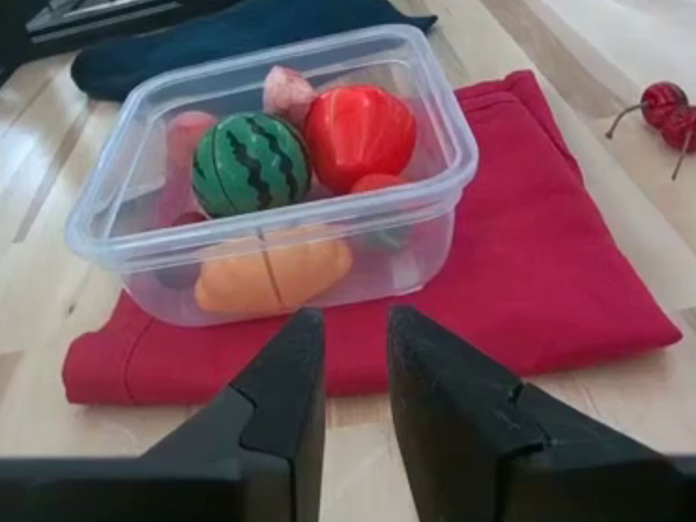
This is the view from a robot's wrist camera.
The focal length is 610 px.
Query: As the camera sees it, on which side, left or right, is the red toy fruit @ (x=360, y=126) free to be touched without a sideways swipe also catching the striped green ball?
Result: right
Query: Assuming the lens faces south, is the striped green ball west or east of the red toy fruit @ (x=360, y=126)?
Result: east
